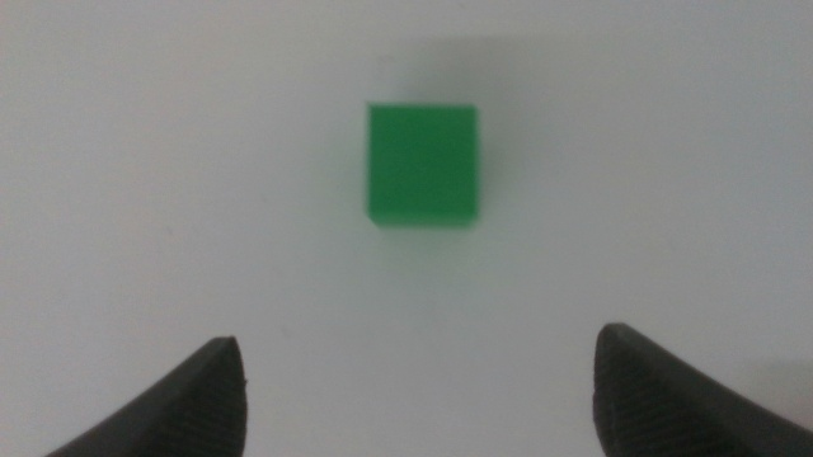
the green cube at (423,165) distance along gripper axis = 147 mm
